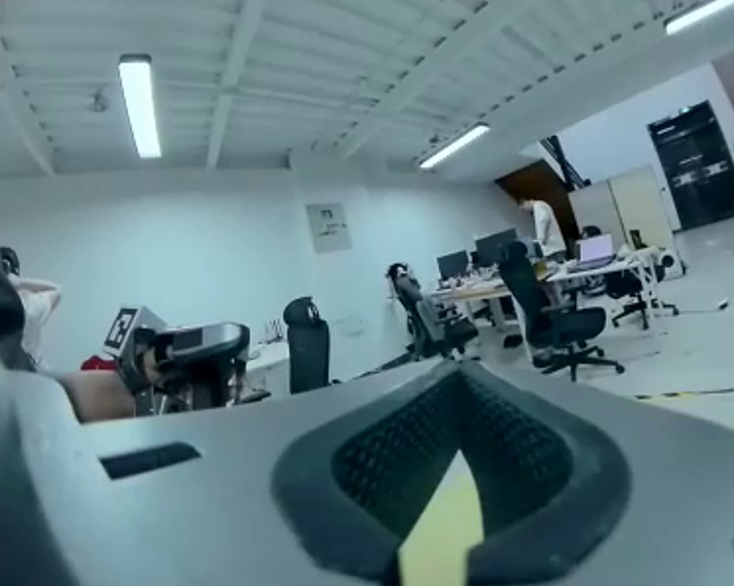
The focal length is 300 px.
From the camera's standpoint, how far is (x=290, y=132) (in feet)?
10.355

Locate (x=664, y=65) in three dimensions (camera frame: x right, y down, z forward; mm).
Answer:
(3085, -2348, 1506)

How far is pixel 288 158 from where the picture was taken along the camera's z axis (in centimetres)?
364.8

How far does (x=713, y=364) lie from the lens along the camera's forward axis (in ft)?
3.479

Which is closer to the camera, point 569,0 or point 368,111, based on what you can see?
point 569,0

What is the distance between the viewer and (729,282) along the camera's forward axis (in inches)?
65.02

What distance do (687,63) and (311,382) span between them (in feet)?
15.072

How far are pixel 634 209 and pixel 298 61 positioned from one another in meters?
5.629

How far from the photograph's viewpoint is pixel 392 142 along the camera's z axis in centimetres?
381.1

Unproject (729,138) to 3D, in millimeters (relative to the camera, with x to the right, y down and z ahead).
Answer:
(7931, -3037, 2823)

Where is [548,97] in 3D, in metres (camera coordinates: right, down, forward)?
(2.162, -2.406, 2.681)

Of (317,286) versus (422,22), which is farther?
(317,286)

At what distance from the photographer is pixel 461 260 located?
147.48 inches

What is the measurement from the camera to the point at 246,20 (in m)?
1.302

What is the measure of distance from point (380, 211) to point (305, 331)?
261.5cm

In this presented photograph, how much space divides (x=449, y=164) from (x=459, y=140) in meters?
1.458

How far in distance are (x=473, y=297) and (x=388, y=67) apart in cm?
235.5

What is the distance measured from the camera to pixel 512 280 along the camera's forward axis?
78.34 inches

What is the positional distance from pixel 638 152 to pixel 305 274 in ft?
25.316

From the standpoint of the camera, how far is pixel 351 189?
384.0 cm
